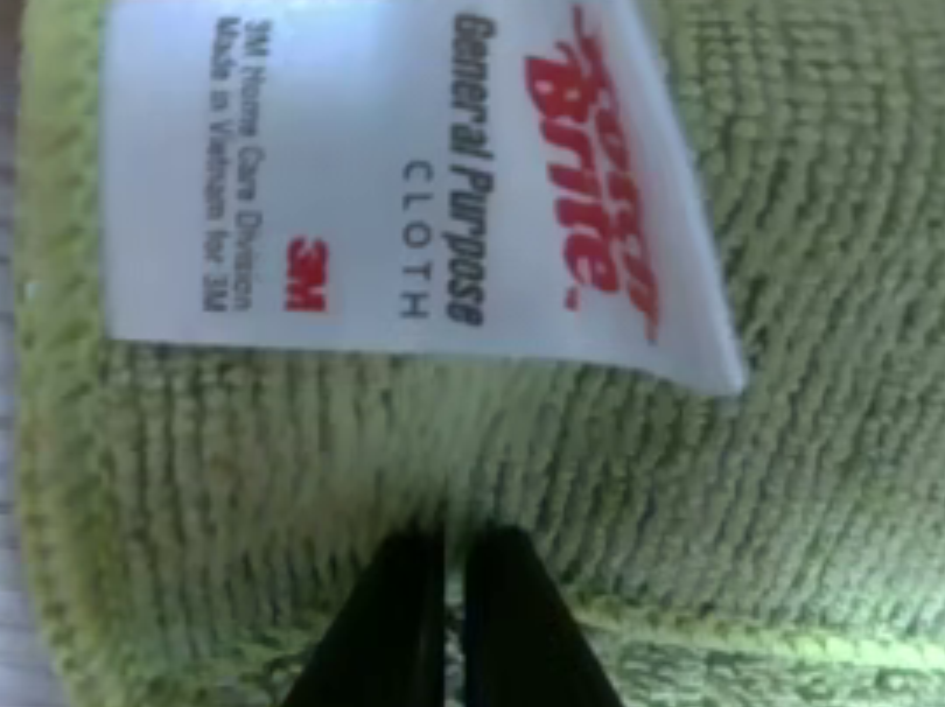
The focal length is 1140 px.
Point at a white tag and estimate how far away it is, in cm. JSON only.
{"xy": [400, 183], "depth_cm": 8.1}
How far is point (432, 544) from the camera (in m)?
0.089
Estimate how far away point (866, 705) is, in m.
0.097
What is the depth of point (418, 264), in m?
0.082
